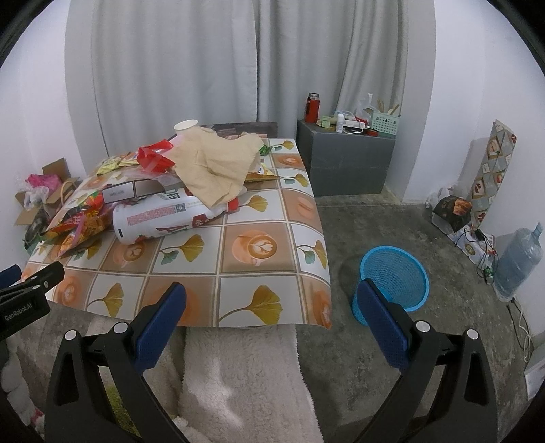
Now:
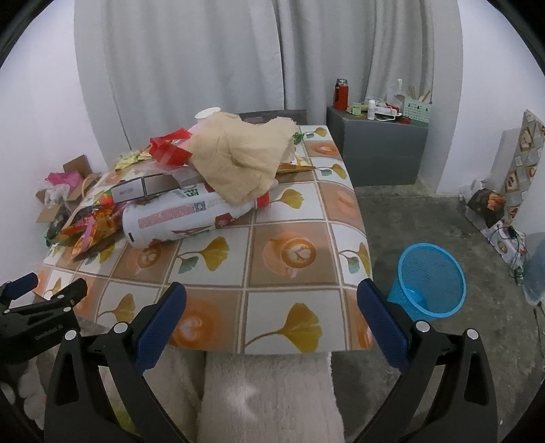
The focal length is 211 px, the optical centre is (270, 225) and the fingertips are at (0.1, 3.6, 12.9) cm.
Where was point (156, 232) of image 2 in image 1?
[142, 229]
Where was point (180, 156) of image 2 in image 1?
[164, 164]
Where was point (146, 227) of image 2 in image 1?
[134, 225]
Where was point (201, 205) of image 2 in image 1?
[181, 206]
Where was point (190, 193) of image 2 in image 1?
[172, 196]
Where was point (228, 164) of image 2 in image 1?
[204, 172]
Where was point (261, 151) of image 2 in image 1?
[232, 163]
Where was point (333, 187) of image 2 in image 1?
[295, 194]
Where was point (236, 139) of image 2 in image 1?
[211, 152]
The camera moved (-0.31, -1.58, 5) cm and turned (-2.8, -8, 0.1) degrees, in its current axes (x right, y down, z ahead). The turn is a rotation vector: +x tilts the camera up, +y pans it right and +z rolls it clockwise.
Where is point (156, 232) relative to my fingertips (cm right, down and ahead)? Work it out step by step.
In image 1: (142, 229)
Lens distortion: too large to triangulate
Depth: about 23.3 cm
Right of the camera: about -14.0 cm
Down from the camera: about 0.9 cm
From the fingertips = (right, down, depth) - fingertips = (-14.0, 0.9, 23.3) - (0.1, 3.6, 12.9) = (-14.1, -2.7, 10.4) cm
Between the fingers? no
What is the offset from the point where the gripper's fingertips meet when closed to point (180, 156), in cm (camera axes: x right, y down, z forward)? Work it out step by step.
In image 1: (164, 164)
Lens distortion: too large to triangulate
Depth: about 23.8 cm
Right of the camera: about -11.3 cm
Down from the camera: about -8.7 cm
From the fingertips = (right, down, depth) - fingertips = (-11.3, -8.7, 23.8) - (0.1, 3.6, 12.9) = (-11.4, -12.3, 10.9) cm
Between the fingers? no
